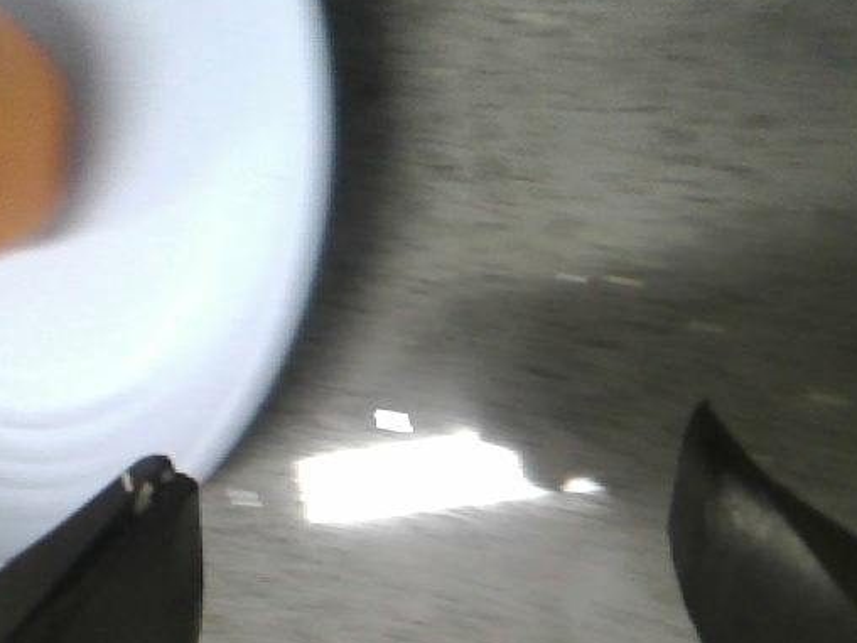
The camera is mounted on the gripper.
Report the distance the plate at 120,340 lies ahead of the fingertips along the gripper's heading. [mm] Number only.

113

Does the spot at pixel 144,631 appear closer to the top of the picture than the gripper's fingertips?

no

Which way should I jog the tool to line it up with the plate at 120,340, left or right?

left

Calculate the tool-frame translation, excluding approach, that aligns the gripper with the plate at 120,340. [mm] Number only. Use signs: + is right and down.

-85, 25

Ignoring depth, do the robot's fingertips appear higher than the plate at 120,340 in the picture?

no

